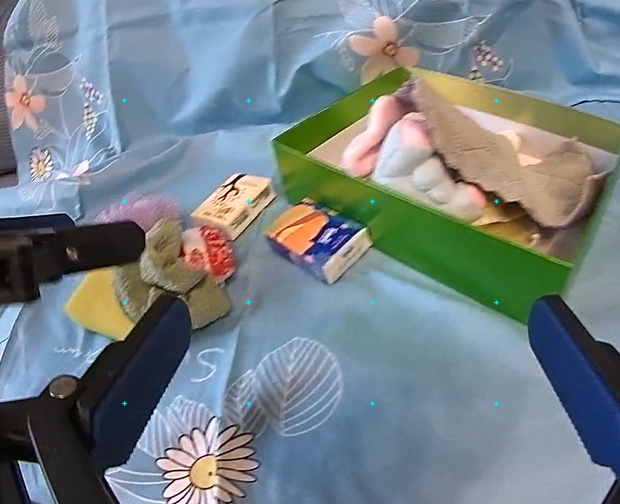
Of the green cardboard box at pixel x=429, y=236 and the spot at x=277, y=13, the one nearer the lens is the green cardboard box at pixel x=429, y=236.
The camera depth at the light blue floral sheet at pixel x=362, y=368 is 10.4 inches.
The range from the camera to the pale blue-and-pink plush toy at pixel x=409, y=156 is 10.5 inches.
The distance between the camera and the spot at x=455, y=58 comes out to 17.4 inches.
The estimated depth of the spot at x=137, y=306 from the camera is 11.5 inches.
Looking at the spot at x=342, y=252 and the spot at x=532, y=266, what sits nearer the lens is the spot at x=532, y=266.
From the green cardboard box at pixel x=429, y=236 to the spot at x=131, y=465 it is 10.4 inches.
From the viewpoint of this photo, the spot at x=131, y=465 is 9.4 inches away.
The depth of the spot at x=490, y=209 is 11.2 inches.
